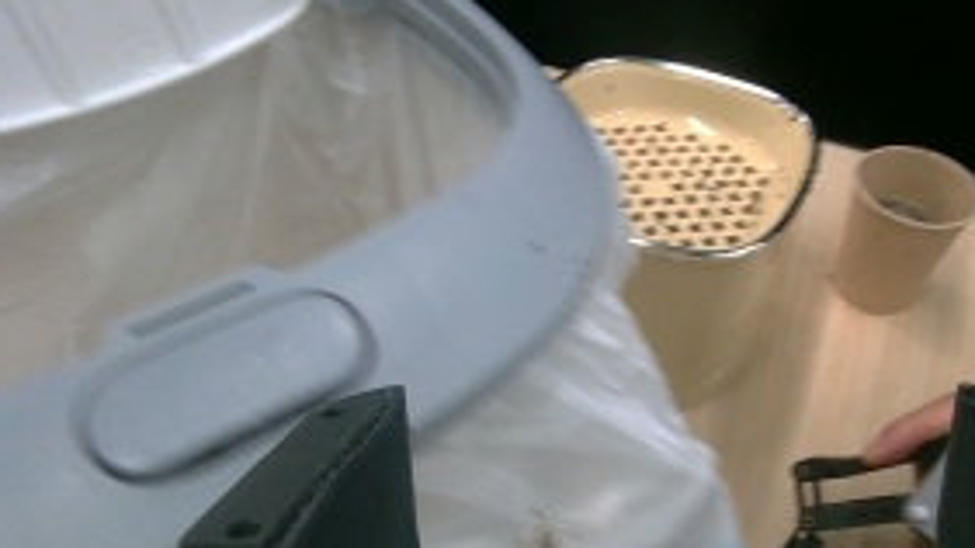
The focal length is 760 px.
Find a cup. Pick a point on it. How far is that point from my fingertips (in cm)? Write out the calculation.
Where the fingertips would meet: pixel (668, 435), depth ≈ 11.4 cm
Cup: pixel (903, 237), depth ≈ 42.4 cm
Forward = object depth - fingertip depth = 42.4 - 11.4 = 31.0 cm
Right of the fingertips ≈ 15.9 cm
Down from the fingertips ≈ -9.1 cm
Distance = √(forward² + right² + down²) = √(31.0² + 15.9² + (-9.1)²) = 36.0 cm
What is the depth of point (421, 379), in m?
0.118
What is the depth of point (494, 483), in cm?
13.4
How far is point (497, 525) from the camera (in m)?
0.135
